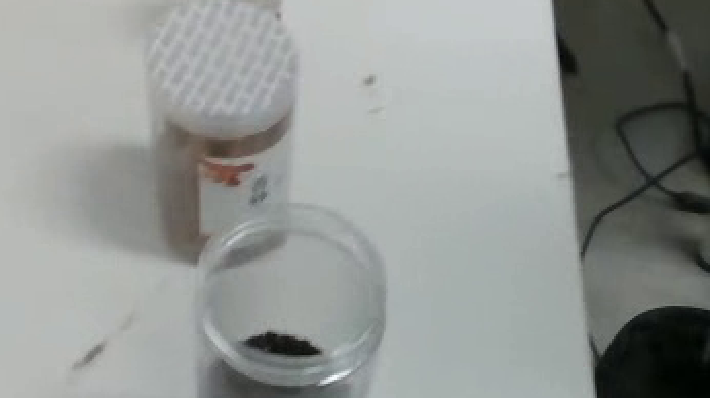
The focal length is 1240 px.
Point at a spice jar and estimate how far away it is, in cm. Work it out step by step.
Position in the image: (224, 64)
Edge pixels: (153, 131), (292, 120)
Size in the image = √((292 − 153)² + (131 − 120)²) = 139 px
Real size ≈ 6.1 cm
Depth = focal length × real size / size in the image = 1240 × 6.1 / 139 = 54.4 cm
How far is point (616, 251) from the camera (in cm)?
131.9
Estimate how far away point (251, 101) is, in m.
0.512
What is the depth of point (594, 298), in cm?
128.9
